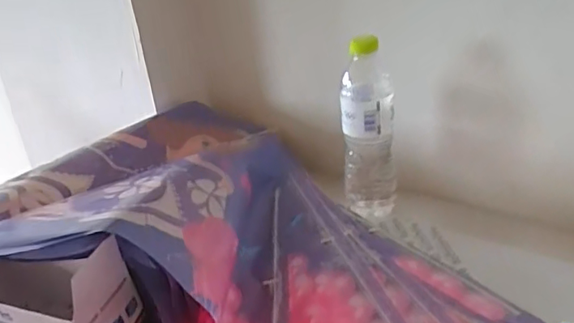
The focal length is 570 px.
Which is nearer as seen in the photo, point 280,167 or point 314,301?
point 314,301

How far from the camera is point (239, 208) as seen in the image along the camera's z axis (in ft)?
2.14

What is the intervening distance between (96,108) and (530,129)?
110.6 cm

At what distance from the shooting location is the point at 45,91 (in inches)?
56.77

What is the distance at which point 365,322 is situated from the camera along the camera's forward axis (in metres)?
0.54

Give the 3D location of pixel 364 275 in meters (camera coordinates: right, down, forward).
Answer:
(0.080, 0.119, 0.595)

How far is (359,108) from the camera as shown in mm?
664

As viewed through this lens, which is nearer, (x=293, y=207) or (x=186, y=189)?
(x=186, y=189)

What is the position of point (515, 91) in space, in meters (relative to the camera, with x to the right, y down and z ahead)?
(0.276, -0.085, 0.715)

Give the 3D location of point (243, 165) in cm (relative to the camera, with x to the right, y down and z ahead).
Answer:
(-5.5, 0.5, 72.0)

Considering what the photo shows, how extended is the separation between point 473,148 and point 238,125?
34.0 cm

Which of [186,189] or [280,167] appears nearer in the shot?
[186,189]

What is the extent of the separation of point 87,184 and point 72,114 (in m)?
0.94

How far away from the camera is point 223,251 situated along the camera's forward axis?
552 millimetres

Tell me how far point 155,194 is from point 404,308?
266mm

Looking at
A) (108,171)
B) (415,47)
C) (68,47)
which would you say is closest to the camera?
(108,171)

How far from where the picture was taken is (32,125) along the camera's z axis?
1558mm

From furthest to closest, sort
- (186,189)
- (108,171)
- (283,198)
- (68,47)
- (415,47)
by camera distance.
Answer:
(68,47) > (415,47) > (283,198) > (108,171) > (186,189)

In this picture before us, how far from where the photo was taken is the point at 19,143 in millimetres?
1621

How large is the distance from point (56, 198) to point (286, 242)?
26.7cm

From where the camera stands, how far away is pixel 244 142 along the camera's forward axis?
0.81 meters

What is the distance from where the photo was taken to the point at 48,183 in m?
0.62

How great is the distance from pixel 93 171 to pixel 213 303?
0.909 feet
